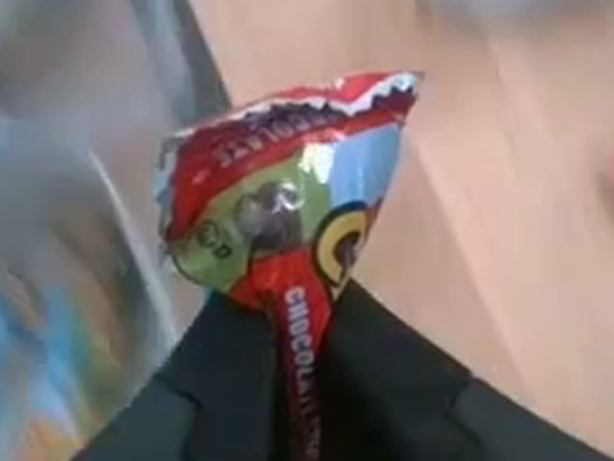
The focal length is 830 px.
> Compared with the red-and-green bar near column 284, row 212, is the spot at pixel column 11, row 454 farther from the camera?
yes
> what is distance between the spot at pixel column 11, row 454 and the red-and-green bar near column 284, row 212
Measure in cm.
27.1 cm
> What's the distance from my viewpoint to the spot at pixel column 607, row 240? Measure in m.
0.334 m
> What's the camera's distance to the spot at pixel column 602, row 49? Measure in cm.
35.0 cm
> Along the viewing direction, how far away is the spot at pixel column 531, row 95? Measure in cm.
34.8 cm
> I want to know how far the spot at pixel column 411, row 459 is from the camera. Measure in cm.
6.4 cm
